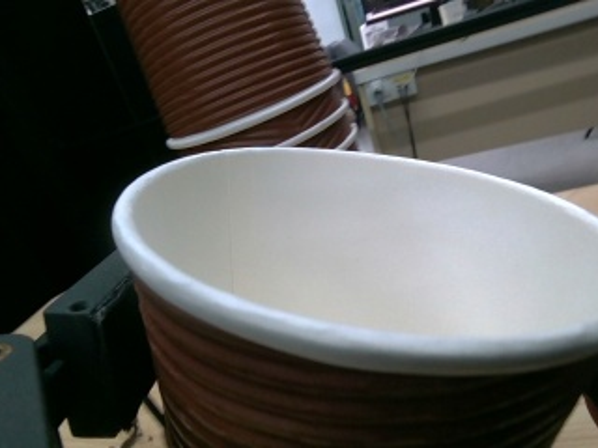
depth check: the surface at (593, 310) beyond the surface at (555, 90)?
No
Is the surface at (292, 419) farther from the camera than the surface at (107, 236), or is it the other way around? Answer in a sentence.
That's the surface at (107, 236).
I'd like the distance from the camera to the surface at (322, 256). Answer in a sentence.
That's 0.13 meters.
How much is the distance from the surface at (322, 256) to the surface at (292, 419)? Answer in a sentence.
My estimate is 0.08 meters.
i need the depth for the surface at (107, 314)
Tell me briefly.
Maybe 0.07 meters.
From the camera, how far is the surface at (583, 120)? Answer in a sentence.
It's 1.34 meters away.
